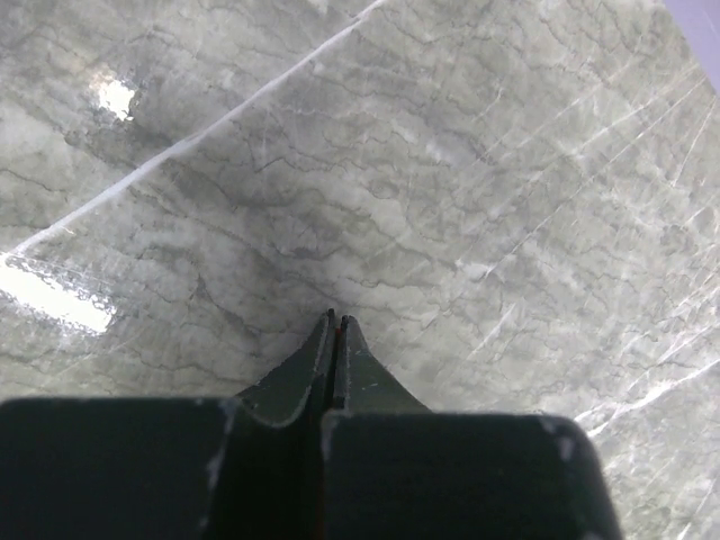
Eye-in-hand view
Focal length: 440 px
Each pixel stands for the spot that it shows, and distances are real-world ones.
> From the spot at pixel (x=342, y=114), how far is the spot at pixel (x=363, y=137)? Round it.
0.01m
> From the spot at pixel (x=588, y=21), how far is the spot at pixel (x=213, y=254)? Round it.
0.15m
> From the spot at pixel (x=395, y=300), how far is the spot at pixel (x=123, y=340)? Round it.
0.09m
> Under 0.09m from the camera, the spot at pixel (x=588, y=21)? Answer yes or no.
No
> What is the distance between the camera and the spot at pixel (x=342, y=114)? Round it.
0.14m
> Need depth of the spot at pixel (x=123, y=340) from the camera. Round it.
0.13m
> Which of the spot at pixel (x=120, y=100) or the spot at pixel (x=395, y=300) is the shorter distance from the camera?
The spot at pixel (x=120, y=100)
